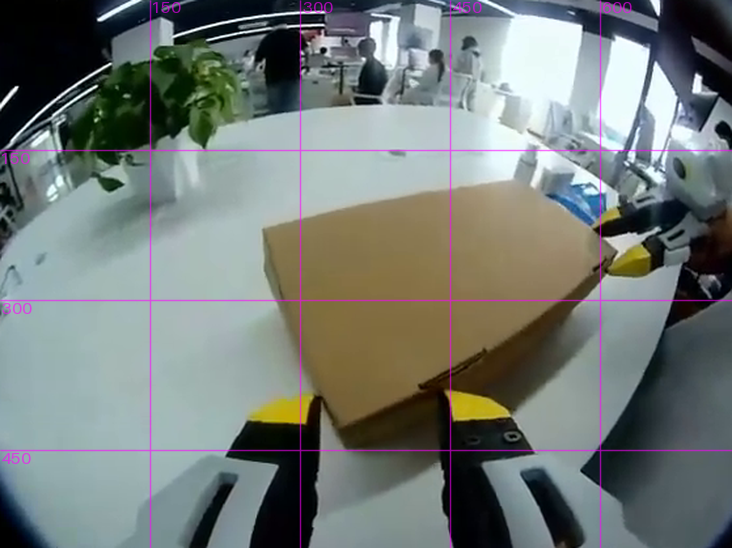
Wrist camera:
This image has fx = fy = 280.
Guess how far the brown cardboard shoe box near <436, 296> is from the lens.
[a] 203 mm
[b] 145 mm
[b] 145 mm

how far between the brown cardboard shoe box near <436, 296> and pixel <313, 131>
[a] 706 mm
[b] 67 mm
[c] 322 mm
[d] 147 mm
[a] 706 mm

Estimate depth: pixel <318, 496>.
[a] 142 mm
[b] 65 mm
[a] 142 mm

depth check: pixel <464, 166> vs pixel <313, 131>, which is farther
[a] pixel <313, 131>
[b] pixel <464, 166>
[a] pixel <313, 131>

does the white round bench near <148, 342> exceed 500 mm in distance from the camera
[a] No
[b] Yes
[a] No

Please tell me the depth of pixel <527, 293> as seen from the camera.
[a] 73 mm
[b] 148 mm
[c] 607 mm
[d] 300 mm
[b] 148 mm

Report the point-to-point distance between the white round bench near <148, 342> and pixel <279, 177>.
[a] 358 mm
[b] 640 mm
[a] 358 mm

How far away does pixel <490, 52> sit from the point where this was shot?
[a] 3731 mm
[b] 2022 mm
[a] 3731 mm

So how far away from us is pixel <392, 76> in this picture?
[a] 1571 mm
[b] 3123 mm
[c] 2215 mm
[c] 2215 mm

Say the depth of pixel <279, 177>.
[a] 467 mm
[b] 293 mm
[a] 467 mm

